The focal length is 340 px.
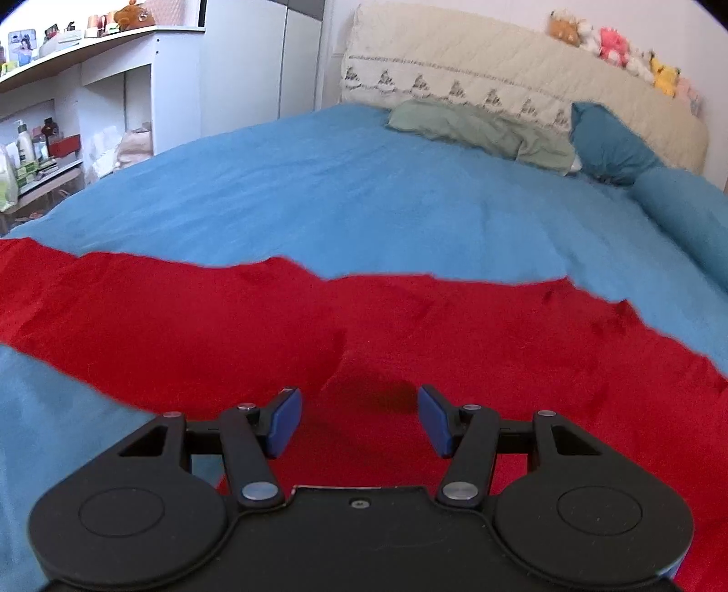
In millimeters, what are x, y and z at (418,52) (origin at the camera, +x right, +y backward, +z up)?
(235, -1049, 1075)

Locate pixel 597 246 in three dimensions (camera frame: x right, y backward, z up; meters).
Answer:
(0.353, -0.407, 0.106)

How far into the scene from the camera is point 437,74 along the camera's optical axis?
1075mm

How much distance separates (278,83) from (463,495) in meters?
1.396

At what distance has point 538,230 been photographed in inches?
16.16

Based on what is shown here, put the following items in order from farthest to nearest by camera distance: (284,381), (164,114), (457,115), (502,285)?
(457,115), (164,114), (502,285), (284,381)

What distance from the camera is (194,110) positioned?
69.0 cm

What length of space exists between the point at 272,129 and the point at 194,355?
2.329ft

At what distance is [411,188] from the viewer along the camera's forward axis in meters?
0.461

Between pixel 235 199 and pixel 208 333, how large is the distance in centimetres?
22.9

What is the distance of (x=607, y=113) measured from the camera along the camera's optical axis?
86.7 cm

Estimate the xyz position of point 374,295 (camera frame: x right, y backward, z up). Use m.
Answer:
(0.009, -0.234, 0.015)

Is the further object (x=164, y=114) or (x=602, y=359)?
(x=164, y=114)

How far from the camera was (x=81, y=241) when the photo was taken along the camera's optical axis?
25.1 cm

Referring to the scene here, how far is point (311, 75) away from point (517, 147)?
39.52 inches

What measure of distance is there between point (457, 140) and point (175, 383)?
0.999 m

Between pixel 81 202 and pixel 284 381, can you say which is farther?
pixel 81 202

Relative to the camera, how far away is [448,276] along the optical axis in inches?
11.01

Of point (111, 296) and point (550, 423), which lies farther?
point (111, 296)

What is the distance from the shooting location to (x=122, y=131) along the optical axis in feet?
2.442

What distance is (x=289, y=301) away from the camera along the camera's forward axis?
217mm

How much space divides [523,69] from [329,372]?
1430 millimetres

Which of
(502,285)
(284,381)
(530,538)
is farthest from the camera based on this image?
(502,285)
